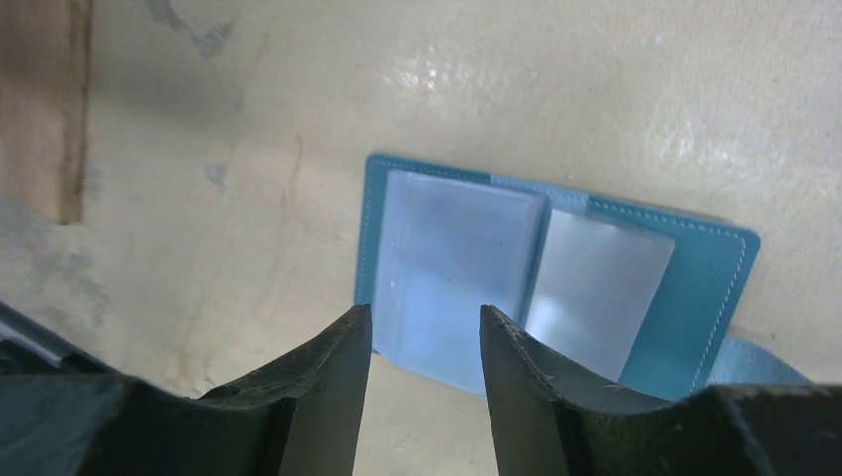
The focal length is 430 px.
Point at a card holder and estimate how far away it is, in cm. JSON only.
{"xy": [440, 210], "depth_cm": 19.1}
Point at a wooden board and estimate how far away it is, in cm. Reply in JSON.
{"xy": [45, 25], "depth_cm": 24.3}
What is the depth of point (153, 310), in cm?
29.2
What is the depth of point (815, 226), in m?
0.154
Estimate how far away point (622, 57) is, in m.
0.162
